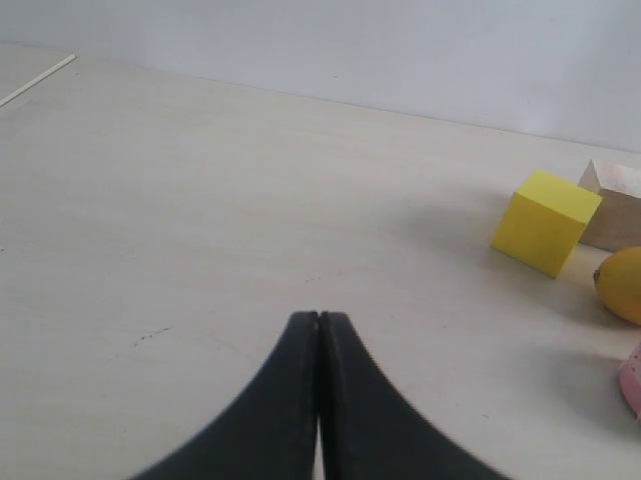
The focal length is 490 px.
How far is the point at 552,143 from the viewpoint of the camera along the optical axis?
649 mm

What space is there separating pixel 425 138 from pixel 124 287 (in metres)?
0.403

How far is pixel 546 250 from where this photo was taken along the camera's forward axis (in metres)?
0.407

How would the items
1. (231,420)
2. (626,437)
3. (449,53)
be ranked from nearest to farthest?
(231,420)
(626,437)
(449,53)

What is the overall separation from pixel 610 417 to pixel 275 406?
0.309 m

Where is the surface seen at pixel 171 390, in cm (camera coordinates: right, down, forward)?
(-8.6, 10.1, 29.0)

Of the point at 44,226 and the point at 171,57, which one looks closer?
the point at 44,226

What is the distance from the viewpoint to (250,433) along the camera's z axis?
6.8cm

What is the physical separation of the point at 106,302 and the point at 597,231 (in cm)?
41.6

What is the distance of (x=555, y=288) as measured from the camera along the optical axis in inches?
15.88

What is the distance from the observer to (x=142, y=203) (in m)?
0.433

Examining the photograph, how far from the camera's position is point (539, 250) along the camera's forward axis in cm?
41.1

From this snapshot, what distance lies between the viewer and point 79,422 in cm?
26.9

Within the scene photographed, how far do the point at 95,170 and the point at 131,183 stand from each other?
0.041 metres

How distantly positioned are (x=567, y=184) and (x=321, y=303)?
0.238 meters

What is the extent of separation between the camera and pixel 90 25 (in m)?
0.663

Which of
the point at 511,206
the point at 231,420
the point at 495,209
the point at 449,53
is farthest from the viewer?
the point at 449,53

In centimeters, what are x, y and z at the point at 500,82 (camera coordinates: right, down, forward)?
(23.1, -17.2, 63.0)

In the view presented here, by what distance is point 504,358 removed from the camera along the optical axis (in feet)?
1.101

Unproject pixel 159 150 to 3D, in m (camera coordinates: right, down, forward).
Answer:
(-0.164, -0.070, 0.510)

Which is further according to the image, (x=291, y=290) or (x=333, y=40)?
(x=333, y=40)

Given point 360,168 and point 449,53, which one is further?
point 449,53

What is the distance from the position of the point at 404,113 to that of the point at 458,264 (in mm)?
310
